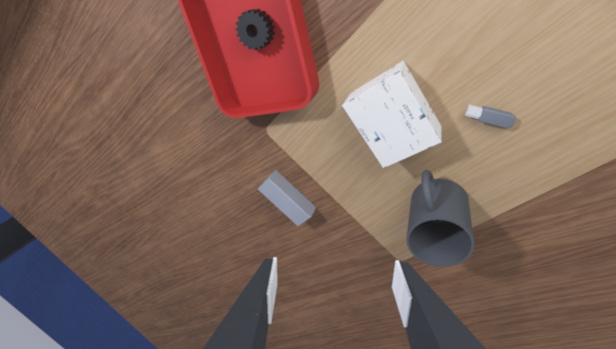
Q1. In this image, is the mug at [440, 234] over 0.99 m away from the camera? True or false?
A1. false

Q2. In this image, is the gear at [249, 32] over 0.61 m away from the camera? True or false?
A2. false

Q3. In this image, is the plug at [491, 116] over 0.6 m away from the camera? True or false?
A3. false

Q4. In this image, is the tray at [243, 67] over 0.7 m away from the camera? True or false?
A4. false

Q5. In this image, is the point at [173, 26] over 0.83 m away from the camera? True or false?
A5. false

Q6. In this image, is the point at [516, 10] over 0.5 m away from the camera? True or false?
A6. false

